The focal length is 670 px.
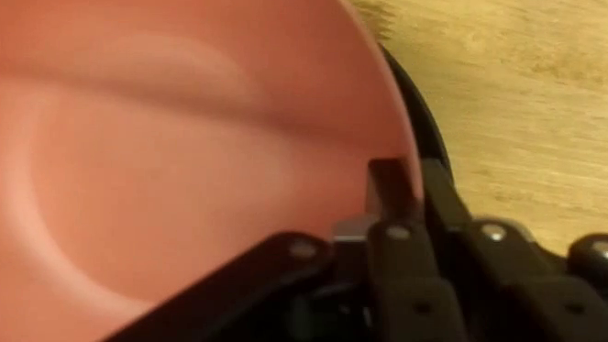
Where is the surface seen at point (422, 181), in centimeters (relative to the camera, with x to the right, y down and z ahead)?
(2.8, 0.2, 15.8)

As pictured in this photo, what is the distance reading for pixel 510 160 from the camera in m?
0.285

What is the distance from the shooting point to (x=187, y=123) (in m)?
0.220

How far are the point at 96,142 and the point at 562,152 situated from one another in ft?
0.612

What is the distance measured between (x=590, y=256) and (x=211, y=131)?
130mm

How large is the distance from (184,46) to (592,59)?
167 millimetres

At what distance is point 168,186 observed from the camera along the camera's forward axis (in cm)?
22.5

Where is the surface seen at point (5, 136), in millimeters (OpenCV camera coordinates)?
(-97, -11, 215)

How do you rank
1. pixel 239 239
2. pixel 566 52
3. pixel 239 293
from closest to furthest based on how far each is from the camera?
1. pixel 239 293
2. pixel 239 239
3. pixel 566 52

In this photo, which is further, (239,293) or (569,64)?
(569,64)

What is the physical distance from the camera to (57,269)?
226 mm

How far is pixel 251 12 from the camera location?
0.619 ft

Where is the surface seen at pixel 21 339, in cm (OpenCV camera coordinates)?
(-8.9, 5.3, 21.1)

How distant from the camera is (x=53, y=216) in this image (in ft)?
0.740

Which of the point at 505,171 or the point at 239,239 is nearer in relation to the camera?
the point at 239,239

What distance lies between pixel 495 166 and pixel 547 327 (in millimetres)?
197

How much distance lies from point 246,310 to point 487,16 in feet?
0.674

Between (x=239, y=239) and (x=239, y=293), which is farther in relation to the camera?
(x=239, y=239)

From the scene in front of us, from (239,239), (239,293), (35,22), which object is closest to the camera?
(239,293)

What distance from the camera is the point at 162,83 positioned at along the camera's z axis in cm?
21.6

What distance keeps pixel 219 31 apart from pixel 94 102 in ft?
0.167

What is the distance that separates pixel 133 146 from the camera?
223mm

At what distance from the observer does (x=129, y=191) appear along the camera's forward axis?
0.225 m
